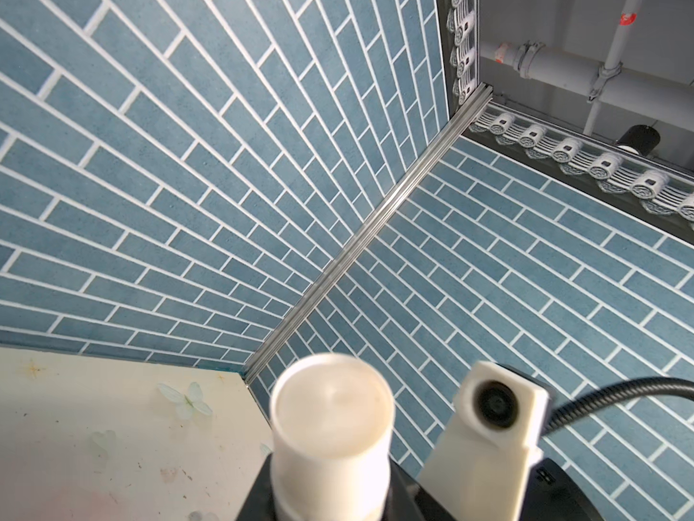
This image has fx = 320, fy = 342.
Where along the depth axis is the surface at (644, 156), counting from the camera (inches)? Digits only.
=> 27.7
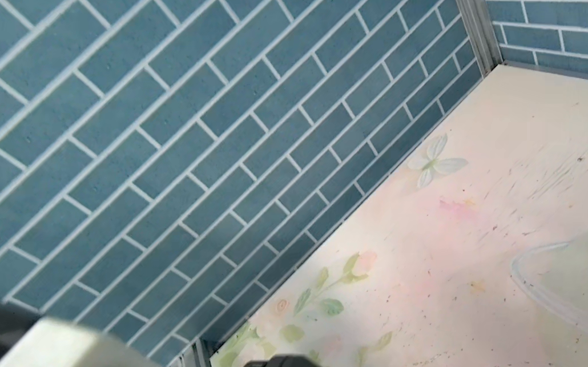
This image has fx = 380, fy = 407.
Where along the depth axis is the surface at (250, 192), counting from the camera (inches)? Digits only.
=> 26.8
